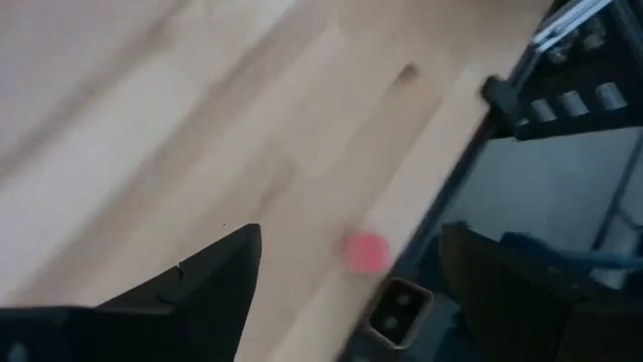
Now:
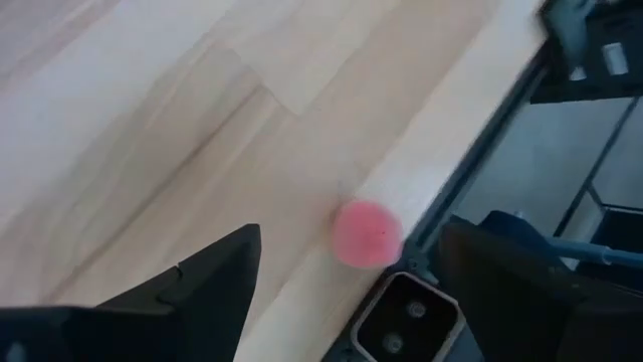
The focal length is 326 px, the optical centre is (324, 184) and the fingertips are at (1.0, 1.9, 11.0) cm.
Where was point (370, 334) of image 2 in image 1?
[376, 319]
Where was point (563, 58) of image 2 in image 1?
[504, 119]
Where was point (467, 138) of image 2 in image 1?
[440, 174]
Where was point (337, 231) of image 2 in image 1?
[348, 252]
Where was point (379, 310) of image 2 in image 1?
[382, 303]
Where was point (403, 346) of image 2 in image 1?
[397, 324]
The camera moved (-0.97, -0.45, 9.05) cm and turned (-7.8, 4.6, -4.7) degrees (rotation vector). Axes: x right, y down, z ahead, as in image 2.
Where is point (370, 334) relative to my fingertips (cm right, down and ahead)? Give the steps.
In image 1: (376, 319)
Lens distortion: small
Corrected for the turn = (376, 319) rotated by (7.8, -4.6, 4.7) degrees = (339, 271)
Disparity in y = 271 − 334 = -63 px
Pixels from centre = 271 − 184 = 87 px
Depth = (focal length × move down − pixels from centre × move ahead) ÷ disparity = (326 × (-0.45) − 87 × 9.05) ÷ (-63) = (-146.7 − 787.35) ÷ (-63) = -934.05 ÷ (-63) = 14.8 cm
Right of the camera = (x − centre x) × depth ÷ focal length = (370 − 324) × 14.8 ÷ 326 = 2.1 cm
Down from the camera = (y − centre y) × depth ÷ focal length = (334 − 184) × 14.8 ÷ 326 = 6.8 cm
Offset = (right, down, depth) − fingertips = (2.1, 6.8, 14.8) − (1.0, 1.9, 11.0) = (1.1, 4.9, 3.8) cm
Between the fingers? no
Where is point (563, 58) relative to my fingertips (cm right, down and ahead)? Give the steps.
In image 1: (504, 119)
Lens distortion: small
Corrected for the turn = (504, 119) rotated by (7.8, -4.6, 4.7) degrees = (483, 89)
Disparity in x = 483 − 563 = -80 px
Pixels from centre = 483 − 324 = 159 px
Depth = (focal length × move right − pixels from centre × move ahead) ÷ disparity = (326 × (-0.97) − 159 × 9.05) ÷ (-80) = (-316.22 − 1438.95) ÷ (-80) = -1755.17 ÷ (-80) = 21.9 cm
Right of the camera ≈ 16.2 cm
Down from the camera ≈ -8.6 cm
Offset = (right, down, depth) − fingertips = (16.2, -8.6, 21.9) − (1.0, 1.9, 11.0) = (15.2, -10.5, 10.9) cm
Between the fingers? no
